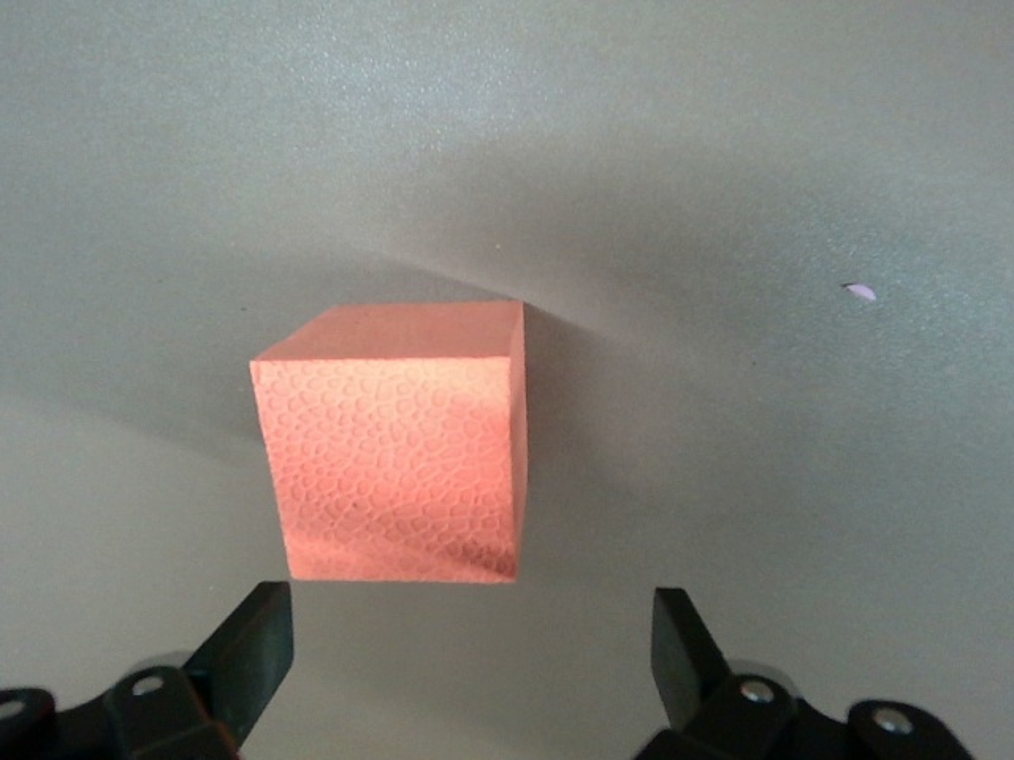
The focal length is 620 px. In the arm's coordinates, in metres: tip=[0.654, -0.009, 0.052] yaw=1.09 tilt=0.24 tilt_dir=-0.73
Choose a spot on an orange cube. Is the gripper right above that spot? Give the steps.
Orange cube: at (398, 440)
Spot straight below the gripper: (491, 513)
Gap right in the picture: about -0.015 m
Gap up in the picture: about 0.054 m
Picture right, in the arm's axes = (cos(yaw), sin(yaw)) = (cos(1.09), sin(1.09)) = (0.462, 0.887)
Picture up, in the arm's axes = (-sin(yaw), cos(yaw)) = (-0.887, 0.462)
Move = gap right * picture right + gap up * picture up = -0.015 * (0.462, 0.887) + 0.054 * (-0.887, 0.462) = (-0.055, 0.012) m
New position = tip + move = (0.654, -0.009) + (-0.055, 0.012) = (0.599, 0.003) m
Distance to move = sqrt((-0.055)^2 + 0.012^2) = 0.056 m
Lined up (within 0.02 m)? 0.056 >= 0.02, so no
